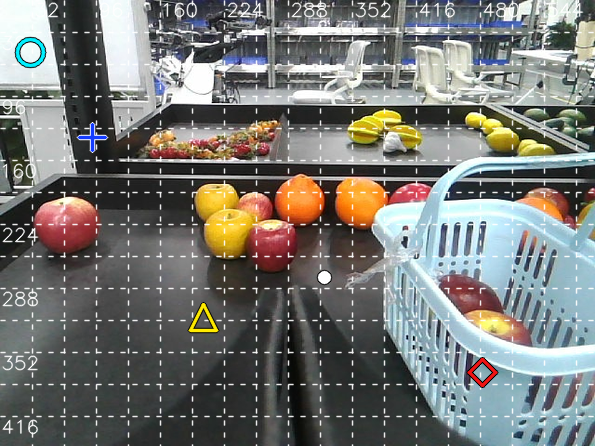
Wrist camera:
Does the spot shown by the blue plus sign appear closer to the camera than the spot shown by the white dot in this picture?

No

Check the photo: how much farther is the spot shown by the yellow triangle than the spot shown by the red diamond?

24.5 cm

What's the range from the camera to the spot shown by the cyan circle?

150.5 cm

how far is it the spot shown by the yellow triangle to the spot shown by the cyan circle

133.6 cm

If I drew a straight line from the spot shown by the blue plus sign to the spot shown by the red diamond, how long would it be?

82.6 cm

